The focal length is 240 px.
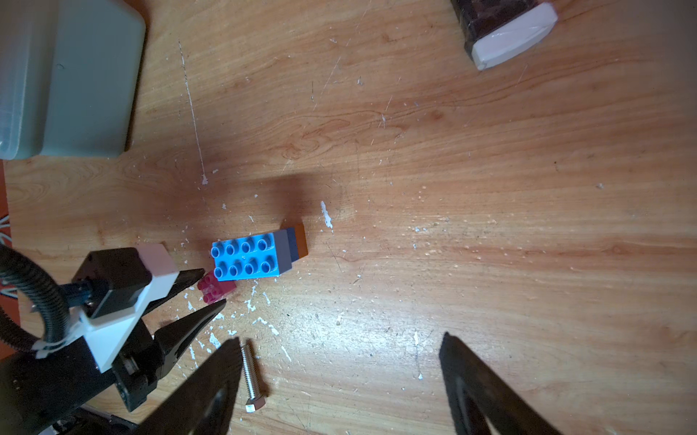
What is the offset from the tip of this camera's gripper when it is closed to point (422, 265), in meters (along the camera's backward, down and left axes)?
(-0.129, -0.005, -0.073)

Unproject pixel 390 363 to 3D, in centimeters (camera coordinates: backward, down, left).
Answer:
(-23.8, 13.8, -4.8)

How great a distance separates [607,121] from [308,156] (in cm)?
24.1

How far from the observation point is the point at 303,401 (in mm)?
275

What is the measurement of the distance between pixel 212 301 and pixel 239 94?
0.23 metres

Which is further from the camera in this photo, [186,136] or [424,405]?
[186,136]

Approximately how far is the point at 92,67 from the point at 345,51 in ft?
1.00

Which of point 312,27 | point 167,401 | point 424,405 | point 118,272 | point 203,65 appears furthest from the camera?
point 203,65

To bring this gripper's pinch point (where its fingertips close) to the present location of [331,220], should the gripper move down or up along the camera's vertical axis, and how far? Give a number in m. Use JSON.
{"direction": "up", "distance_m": 0.042}

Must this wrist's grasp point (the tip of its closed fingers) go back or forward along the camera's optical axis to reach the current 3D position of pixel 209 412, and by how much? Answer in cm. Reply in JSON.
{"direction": "back", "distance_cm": 1.9}

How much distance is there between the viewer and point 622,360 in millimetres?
178

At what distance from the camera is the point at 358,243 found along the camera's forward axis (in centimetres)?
24.4

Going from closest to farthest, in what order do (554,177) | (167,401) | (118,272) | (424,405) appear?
(167,401) → (118,272) → (554,177) → (424,405)

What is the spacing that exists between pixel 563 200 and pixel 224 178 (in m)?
0.34

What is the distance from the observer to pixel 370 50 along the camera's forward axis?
23.2 centimetres

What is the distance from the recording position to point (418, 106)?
0.22 m

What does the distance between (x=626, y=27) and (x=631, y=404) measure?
25.0 cm

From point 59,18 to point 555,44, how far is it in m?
0.46

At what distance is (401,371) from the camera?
0.770ft

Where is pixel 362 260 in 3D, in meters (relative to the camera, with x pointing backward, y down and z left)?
(-0.244, 0.045, -0.021)

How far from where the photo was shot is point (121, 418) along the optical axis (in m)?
0.40

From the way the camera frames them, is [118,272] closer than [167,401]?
No

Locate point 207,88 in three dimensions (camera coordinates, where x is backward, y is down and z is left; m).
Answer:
(-0.305, -0.143, 0.167)

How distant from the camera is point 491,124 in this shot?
0.655ft

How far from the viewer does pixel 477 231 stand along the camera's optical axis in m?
0.21

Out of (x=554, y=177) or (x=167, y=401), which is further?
(x=554, y=177)

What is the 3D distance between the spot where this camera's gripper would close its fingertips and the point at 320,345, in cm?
19.1
